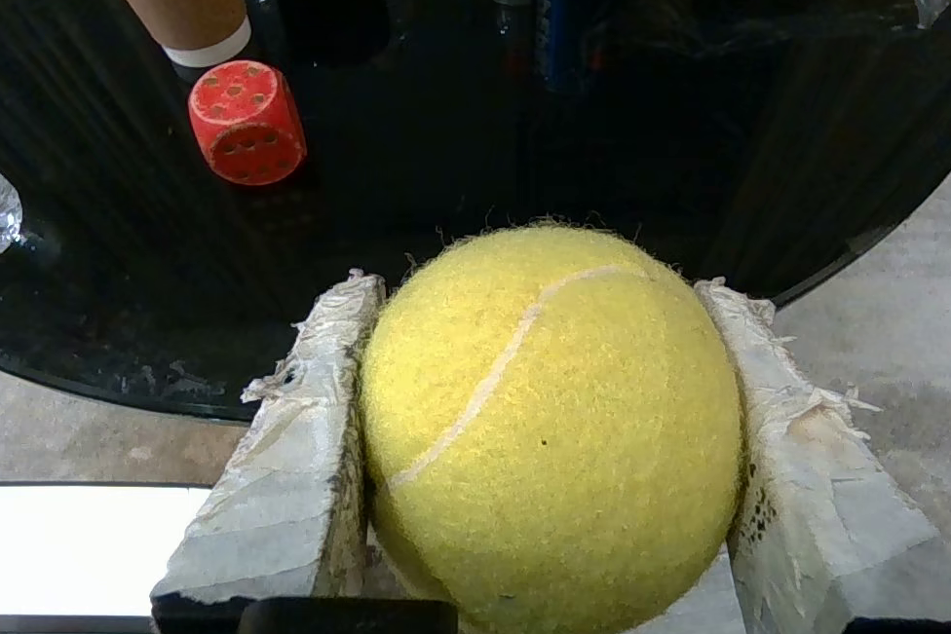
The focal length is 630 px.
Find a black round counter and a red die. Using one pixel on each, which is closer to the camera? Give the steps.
Black round counter: pixel (734, 178), depth ≈ 35.4 cm
Red die: pixel (247, 123), depth ≈ 31.8 cm
Comparison: 31.8 < 35.4
Answer: red die
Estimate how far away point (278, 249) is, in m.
0.34
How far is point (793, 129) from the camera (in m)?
0.37
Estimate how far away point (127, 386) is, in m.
0.31
